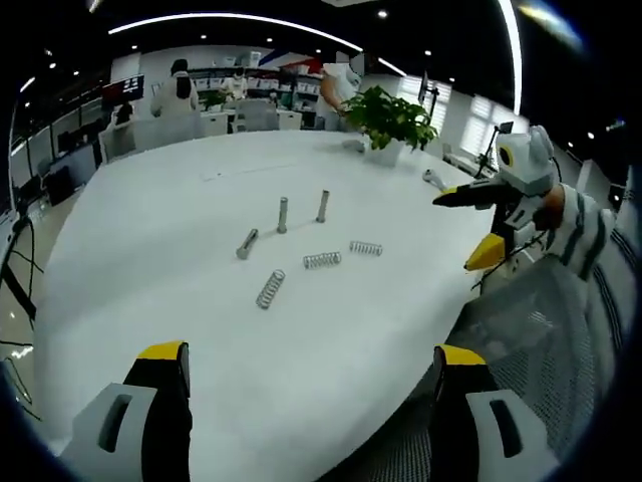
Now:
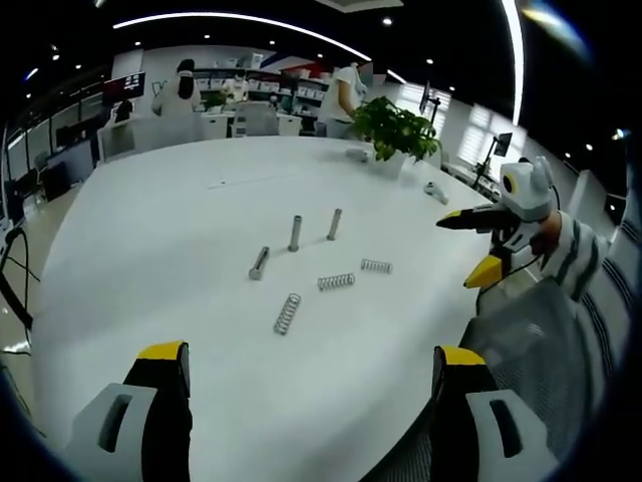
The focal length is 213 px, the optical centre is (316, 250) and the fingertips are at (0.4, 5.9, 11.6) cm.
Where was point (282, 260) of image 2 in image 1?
[270, 241]
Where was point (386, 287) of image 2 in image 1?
[376, 268]
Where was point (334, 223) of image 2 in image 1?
[322, 205]
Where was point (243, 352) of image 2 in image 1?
[225, 325]
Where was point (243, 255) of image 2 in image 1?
[232, 238]
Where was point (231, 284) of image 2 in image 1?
[219, 263]
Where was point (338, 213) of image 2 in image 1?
[326, 195]
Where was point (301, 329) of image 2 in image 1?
[285, 305]
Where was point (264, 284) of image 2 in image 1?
[250, 263]
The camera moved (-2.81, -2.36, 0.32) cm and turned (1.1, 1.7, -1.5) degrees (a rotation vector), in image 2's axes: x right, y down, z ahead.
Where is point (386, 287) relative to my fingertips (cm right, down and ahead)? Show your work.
Same point in image 1: (376, 268)
Lens distortion: too large to triangulate
Depth by eye ≈ 30.5 cm
Right of the camera ≈ 10.6 cm
Down from the camera ≈ 5.6 cm
From the fingertips = (right, down, depth) - fingertips = (10.6, 5.6, 30.5) - (0.4, 5.9, 11.6) = (10.2, -0.3, 18.9) cm
Is that point where the fingertips would close? no
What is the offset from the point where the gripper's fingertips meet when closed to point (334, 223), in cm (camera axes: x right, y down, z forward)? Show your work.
Same point in image 1: (322, 205)
Lens distortion: small
Corrected for the turn = (322, 205) rotated by (-1.1, -1.7, 1.5) degrees = (317, 209)
Parallax in x = 317 - 334 = -17 px
Pixels from centre = 317 - 316 = 1 px
Depth = (focal length * move right - pixels from centre * move ahead) / parallax = (213 * (-2.81) - 1 * 0.32) / (-17) = (-598.53 - 0.32) / (-17) = -598.85 / (-17) = 35.2 cm
Right of the camera = (x - centre x) * depth / focal length = (334 - 316) * 35.2 / 213 = 3.0 cm
Down from the camera = (y - centre y) * depth / focal length = (223 - 250) * 35.2 / 213 = -4.5 cm
From the fingertips = (right, down, depth) - fingertips = (3.0, -4.5, 35.2) - (0.4, 5.9, 11.6) = (2.6, -10.4, 23.6) cm
Is that point where the fingertips would close? no
